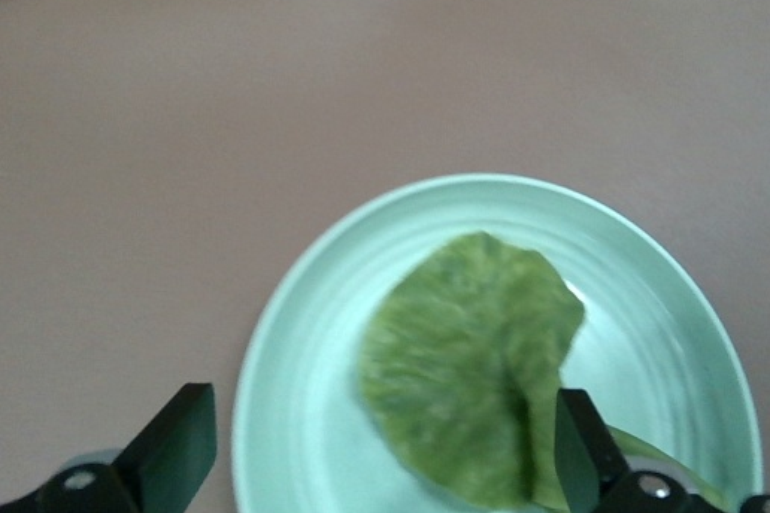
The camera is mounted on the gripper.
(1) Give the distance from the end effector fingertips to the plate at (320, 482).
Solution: 7.0 cm
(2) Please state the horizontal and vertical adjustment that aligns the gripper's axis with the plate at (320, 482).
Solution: left 2.8 cm / down 4.7 cm
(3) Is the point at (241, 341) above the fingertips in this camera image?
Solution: yes
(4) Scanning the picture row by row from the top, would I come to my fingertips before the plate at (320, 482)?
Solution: yes
